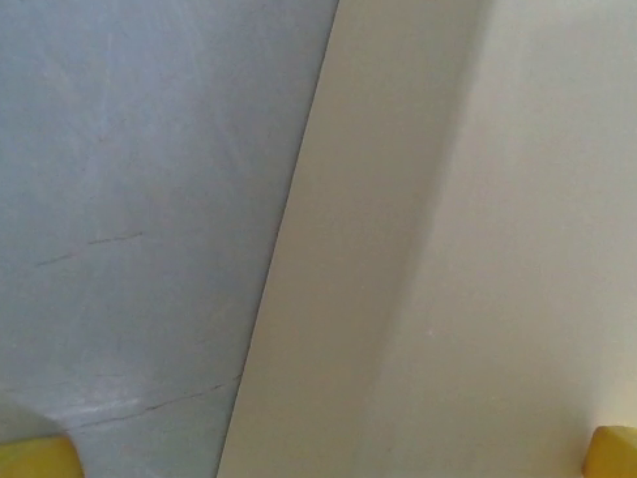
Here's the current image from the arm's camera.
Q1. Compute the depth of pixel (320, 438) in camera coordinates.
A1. Its depth is about 0.078 m.

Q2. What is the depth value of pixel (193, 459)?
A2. 0.102 m from the camera.

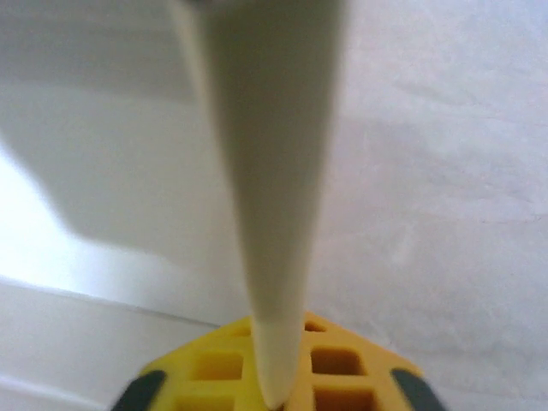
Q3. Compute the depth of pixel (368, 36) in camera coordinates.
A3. Its depth is about 0.237 m.

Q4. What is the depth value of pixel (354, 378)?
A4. 0.060 m from the camera.

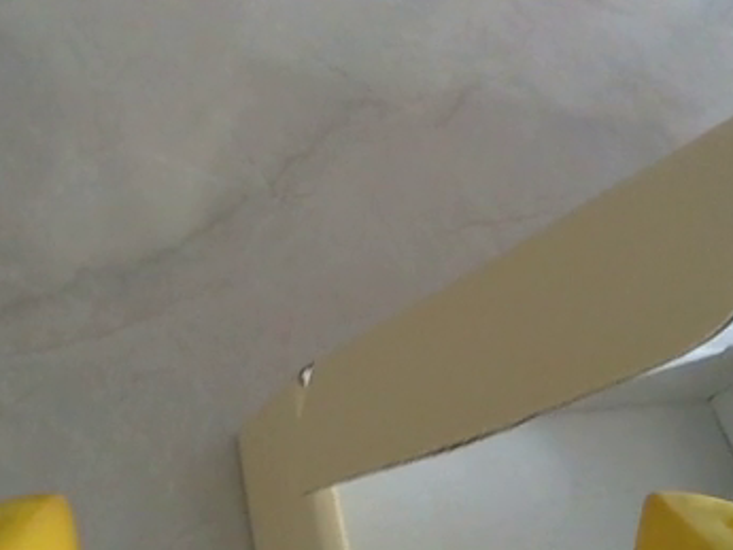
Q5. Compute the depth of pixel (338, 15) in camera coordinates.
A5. Its depth is about 0.326 m.

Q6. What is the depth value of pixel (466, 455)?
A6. 0.259 m from the camera.

